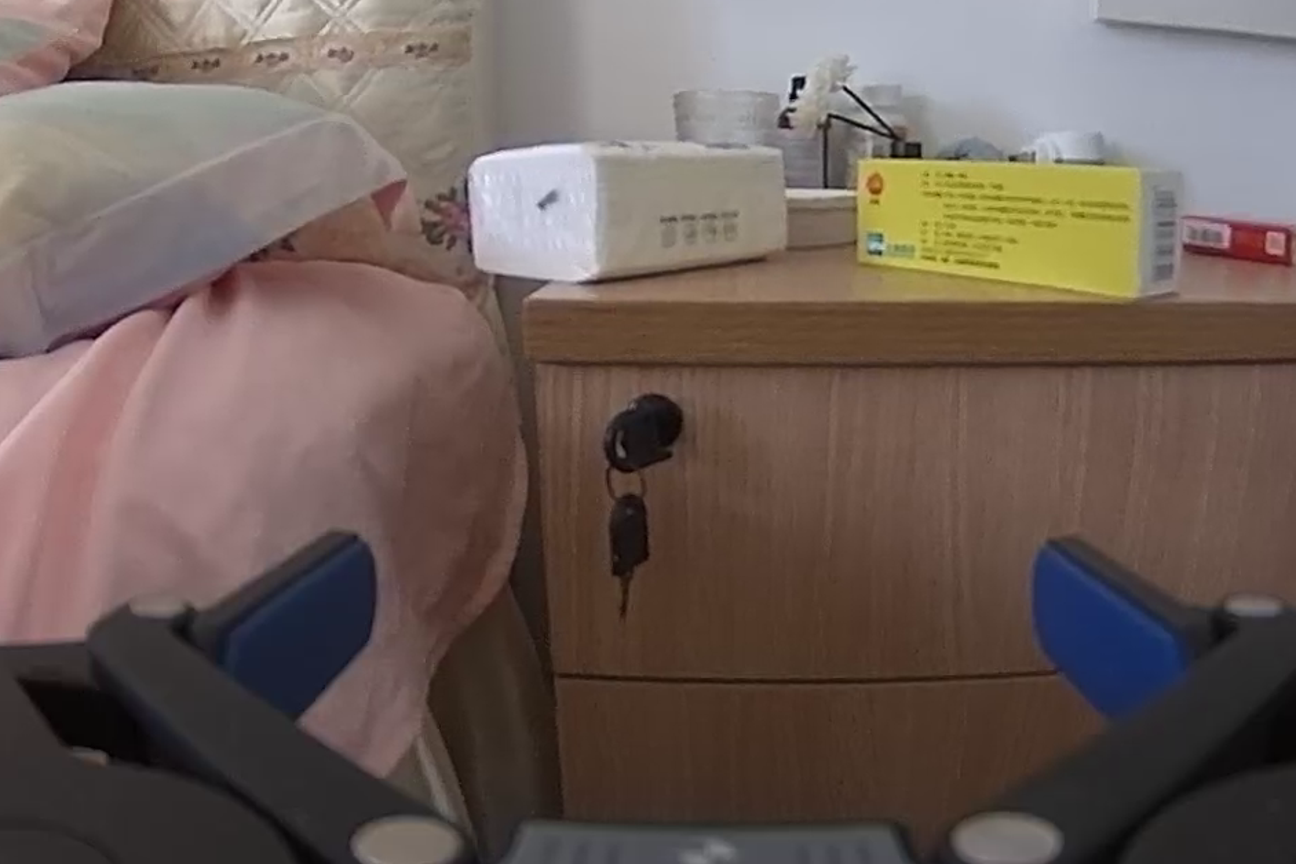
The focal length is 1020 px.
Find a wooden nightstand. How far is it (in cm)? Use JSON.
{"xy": [973, 494], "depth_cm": 40.0}
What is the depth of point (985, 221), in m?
0.434
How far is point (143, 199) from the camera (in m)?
0.398
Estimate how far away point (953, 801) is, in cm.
42.3
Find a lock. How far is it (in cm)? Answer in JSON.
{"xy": [642, 438], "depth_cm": 38.1}
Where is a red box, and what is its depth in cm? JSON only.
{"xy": [1255, 239], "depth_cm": 51.8}
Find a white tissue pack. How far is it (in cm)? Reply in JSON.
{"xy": [628, 211], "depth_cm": 43.2}
